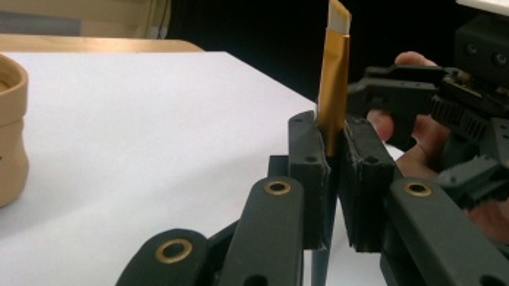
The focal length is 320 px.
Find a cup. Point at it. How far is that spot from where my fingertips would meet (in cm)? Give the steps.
Where the fingertips would meet: pixel (322, 142), depth ~ 11.2 cm
Cup: pixel (2, 137), depth ~ 16.1 cm
Ahead = object depth - fingertip depth = 16.1 - 11.2 = 4.9 cm
Right of the fingertips ~ -15.9 cm
Down from the fingertips ~ -0.2 cm
Straight-line distance = sqrt(ahead**2 + right**2 + down**2) = sqrt(4.9**2 + (-15.9)**2 + (-0.2)**2) = 16.6 cm
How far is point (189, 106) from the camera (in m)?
0.380
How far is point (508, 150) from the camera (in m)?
0.156
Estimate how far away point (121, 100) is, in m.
0.332
